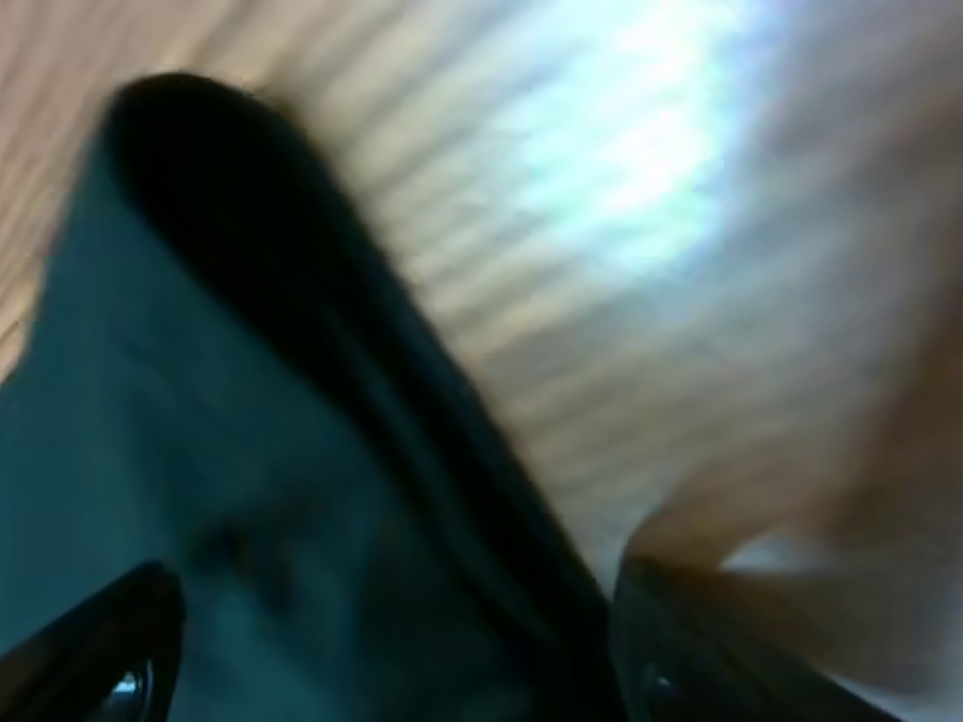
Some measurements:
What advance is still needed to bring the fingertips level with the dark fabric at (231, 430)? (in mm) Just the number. 30
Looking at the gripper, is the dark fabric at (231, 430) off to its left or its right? left
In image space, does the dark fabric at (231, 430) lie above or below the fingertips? above
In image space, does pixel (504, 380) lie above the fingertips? yes
